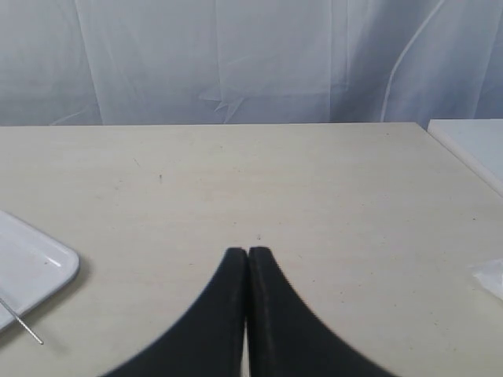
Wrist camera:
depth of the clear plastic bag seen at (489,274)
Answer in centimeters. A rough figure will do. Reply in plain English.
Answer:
The clear plastic bag seen at (489,274) sits 37 cm from the camera.
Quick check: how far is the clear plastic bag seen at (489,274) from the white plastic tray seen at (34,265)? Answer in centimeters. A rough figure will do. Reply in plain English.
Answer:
In the real scene, the clear plastic bag seen at (489,274) and the white plastic tray seen at (34,265) are separated by 43 cm, point to point.
